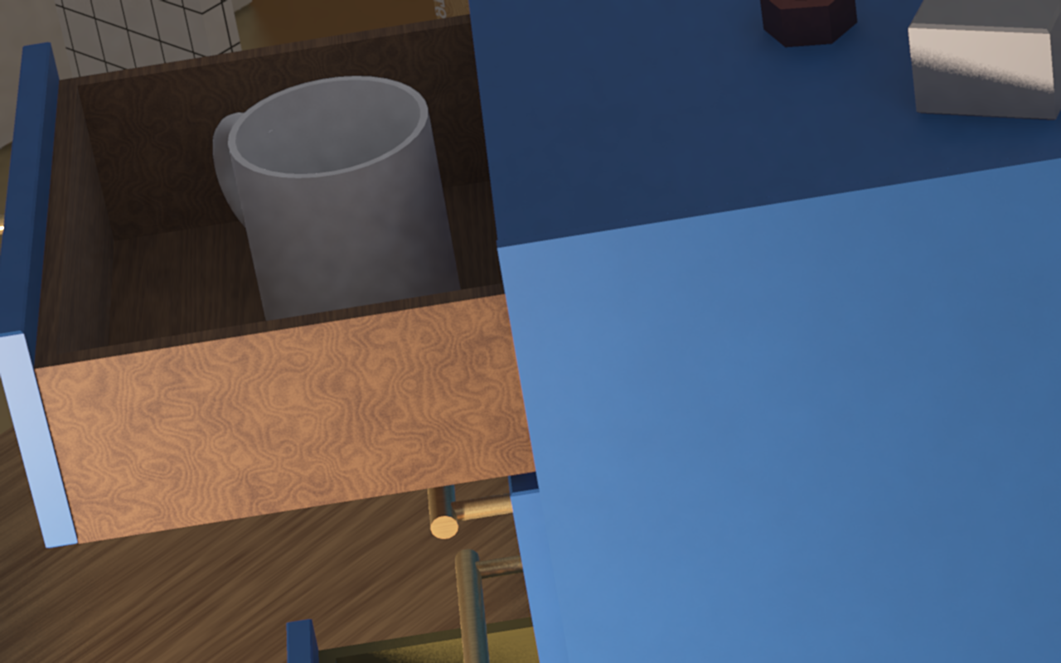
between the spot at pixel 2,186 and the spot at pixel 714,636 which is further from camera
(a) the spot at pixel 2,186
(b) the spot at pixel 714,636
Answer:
a
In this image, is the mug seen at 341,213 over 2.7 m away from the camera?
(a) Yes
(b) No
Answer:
b
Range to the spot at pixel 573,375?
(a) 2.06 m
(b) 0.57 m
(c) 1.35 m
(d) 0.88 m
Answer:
c
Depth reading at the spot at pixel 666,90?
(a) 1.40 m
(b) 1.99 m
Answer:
a
